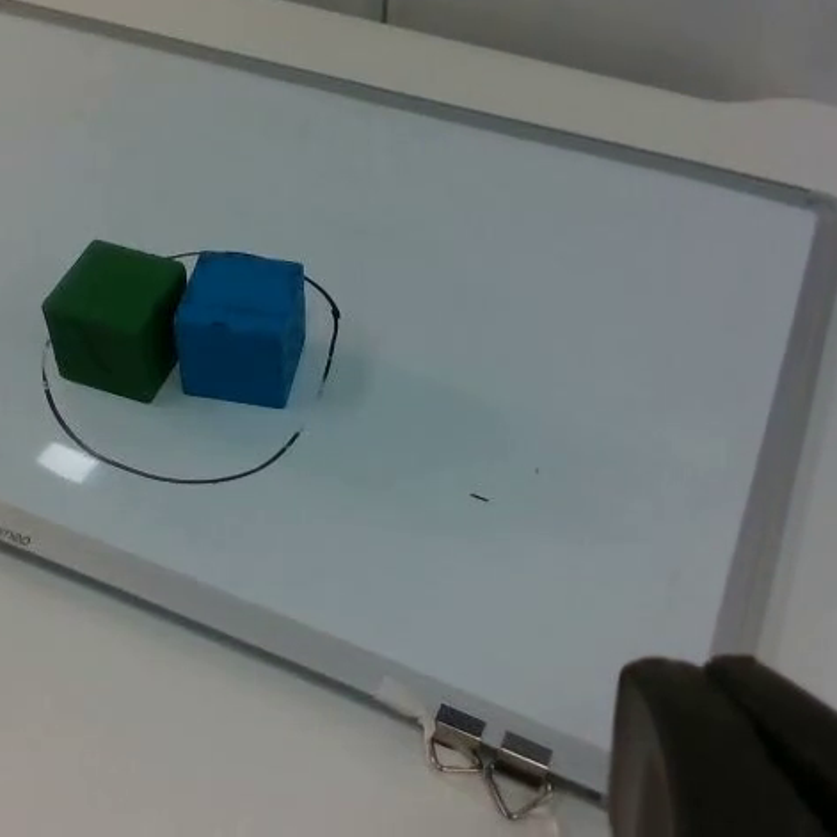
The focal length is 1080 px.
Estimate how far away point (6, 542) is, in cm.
46.5
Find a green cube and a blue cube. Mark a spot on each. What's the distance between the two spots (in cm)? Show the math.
Green cube: pixel (111, 311), depth: about 48.3 cm
Blue cube: pixel (240, 317), depth: about 47.5 cm
Offset in the image plane: about 5.8 cm
Depth offset = 48.3 - 47.5 = 0.8 cm
Distance = sqrt(offset in the image plane^2 + depth offset^2) = sqrt(5.8^2 + 0.8^2) = 5.9 cm
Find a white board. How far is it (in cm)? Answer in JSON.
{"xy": [569, 317], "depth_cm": 54.7}
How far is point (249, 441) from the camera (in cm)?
49.7
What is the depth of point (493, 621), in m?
0.431
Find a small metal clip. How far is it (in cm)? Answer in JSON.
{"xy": [521, 757], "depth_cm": 39.0}
